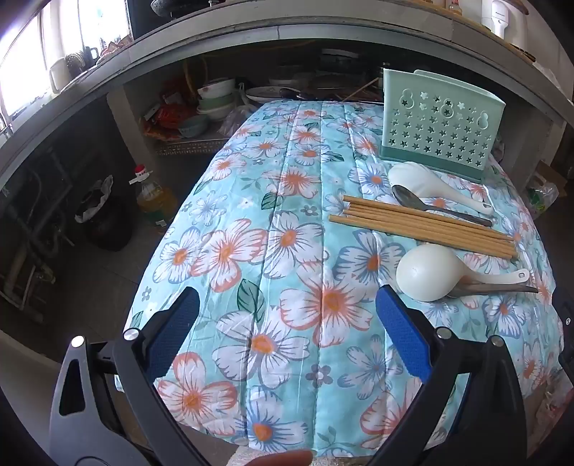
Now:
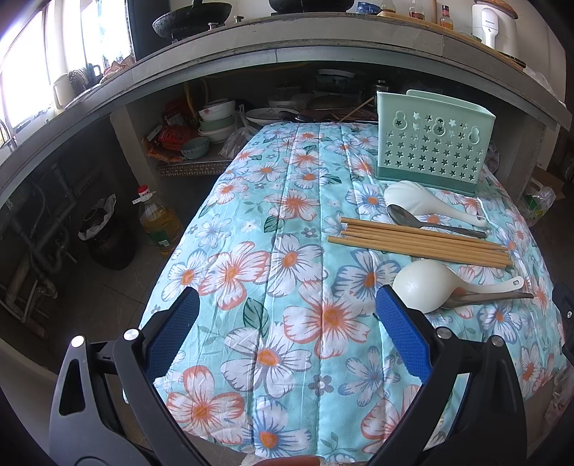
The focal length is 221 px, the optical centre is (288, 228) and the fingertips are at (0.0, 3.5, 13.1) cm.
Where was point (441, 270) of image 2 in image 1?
[448, 256]
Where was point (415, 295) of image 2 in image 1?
[421, 281]
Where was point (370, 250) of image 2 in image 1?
[374, 231]
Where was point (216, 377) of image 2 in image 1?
[207, 365]
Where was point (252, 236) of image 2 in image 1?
[249, 213]
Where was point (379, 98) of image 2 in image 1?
[386, 75]
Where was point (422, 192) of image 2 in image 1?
[428, 174]
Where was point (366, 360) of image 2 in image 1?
[368, 349]
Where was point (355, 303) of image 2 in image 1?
[357, 287]
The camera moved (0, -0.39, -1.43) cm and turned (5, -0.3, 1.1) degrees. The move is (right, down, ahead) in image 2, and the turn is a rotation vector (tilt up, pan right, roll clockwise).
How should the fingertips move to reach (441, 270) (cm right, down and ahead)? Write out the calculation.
Same point in image 1: (448, 256)
Lens distortion: too large to triangulate
Depth ~ 16.7 cm
Right of the camera ~ 14.3 cm
Down from the camera ~ 3.9 cm
Offset = (right, down, depth) - fingertips = (14.3, 3.9, 16.7) - (0.0, 3.5, 13.1) = (14.3, 0.4, 3.6) cm
Is that point where the fingertips would close? no
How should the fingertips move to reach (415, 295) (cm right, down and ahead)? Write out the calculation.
Same point in image 1: (421, 281)
Lens distortion: large, but it mostly cancels out here
With the camera's turn undone = (421, 281) rotated by (-5, 0.3, -1.1) degrees = (427, 299)
Shift in x = 427 - 415 = 12 px
Pixels from centre = 427 - 288 = 139 px
Depth = (focal length * move right - pixels from centre * move ahead) / shift = (221 * 0 - 139 * (-1.43)) / 12 = (0 - (-198.77)) / 12 = 198.77 / 12 = 16.6 cm
Right of the camera ~ 11.3 cm
Down from the camera ~ 6.0 cm
Offset = (right, down, depth) - fingertips = (11.3, 6.0, 16.6) - (0.0, 3.5, 13.1) = (11.3, 2.5, 3.5) cm
Is that point where the fingertips would close? no
